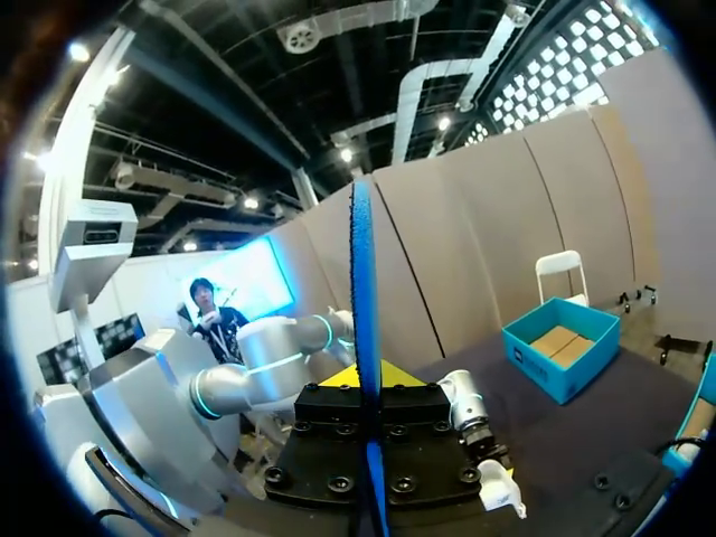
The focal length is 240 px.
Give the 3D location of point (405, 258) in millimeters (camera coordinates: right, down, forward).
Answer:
(234, -118, 1735)

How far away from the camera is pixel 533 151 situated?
148.5 cm

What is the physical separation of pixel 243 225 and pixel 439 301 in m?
5.82

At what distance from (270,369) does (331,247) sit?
1677 mm

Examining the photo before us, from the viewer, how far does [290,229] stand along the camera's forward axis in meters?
2.04

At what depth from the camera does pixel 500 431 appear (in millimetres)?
491

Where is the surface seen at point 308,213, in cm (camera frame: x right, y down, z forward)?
(-58.9, -55.5, 200.8)

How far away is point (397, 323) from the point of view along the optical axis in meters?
1.86

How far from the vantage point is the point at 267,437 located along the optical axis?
1391 mm

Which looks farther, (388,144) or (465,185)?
(388,144)

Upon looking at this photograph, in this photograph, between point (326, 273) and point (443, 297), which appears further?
point (326, 273)

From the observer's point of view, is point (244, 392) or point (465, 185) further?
point (465, 185)

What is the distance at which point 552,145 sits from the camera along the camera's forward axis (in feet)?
4.47

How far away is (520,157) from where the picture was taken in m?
1.55

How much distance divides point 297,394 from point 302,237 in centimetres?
184.2

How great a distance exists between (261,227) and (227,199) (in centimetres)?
133.3

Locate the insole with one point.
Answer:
[365,336]

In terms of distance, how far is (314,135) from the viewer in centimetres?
483.9
